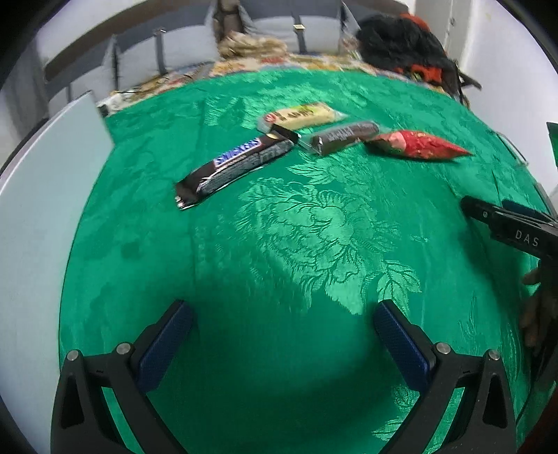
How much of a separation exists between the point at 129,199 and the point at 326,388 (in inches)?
8.29

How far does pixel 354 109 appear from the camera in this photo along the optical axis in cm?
24.4

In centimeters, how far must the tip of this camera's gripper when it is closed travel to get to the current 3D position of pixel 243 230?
4.8

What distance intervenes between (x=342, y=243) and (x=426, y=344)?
0.08 m

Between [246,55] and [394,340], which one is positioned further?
[246,55]

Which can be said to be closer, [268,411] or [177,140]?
[268,411]

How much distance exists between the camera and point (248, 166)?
0.17 meters

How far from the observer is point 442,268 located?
123 mm

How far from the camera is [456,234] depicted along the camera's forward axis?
13.8 centimetres

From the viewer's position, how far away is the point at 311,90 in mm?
279

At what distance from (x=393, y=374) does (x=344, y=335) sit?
39mm

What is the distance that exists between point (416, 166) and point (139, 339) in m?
0.26

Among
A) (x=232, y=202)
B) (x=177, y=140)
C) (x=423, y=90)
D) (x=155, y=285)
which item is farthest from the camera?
(x=423, y=90)

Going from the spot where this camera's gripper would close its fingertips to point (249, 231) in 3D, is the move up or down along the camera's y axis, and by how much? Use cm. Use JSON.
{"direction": "up", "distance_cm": 4.0}

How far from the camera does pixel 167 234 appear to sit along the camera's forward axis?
0.14 m

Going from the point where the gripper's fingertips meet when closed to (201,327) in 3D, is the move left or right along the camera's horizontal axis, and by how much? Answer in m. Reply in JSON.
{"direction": "left", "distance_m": 0.044}

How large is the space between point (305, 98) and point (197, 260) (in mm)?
265

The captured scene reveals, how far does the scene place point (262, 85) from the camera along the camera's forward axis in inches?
11.52

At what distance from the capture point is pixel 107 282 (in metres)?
0.12

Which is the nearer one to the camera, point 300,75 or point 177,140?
point 177,140

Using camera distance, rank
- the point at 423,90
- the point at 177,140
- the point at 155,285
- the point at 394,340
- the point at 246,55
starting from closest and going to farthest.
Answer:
the point at 394,340 < the point at 155,285 < the point at 177,140 < the point at 423,90 < the point at 246,55

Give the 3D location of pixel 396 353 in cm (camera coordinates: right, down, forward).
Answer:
(5.2, 5.2, 7.8)

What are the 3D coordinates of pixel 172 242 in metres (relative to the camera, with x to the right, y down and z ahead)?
(-0.076, 0.002, 0.135)

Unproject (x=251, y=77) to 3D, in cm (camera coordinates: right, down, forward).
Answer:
(-5.8, -31.0, 32.4)

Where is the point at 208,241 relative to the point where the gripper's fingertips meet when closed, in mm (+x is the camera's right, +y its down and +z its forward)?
(-48, -33, 5)

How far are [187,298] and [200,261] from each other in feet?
0.08

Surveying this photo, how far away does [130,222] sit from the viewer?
5.73 inches
